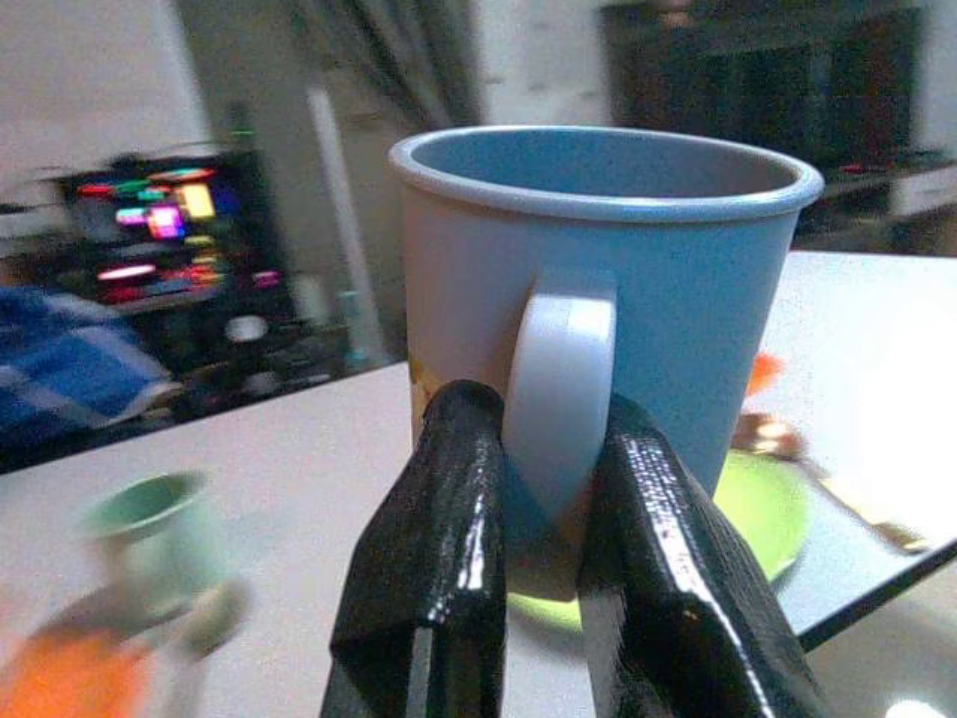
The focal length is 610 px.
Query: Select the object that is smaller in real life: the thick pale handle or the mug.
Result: The thick pale handle
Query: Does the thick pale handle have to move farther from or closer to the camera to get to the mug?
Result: Farther
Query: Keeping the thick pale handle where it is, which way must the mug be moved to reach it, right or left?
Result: Right
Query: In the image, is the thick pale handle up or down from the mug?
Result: Up
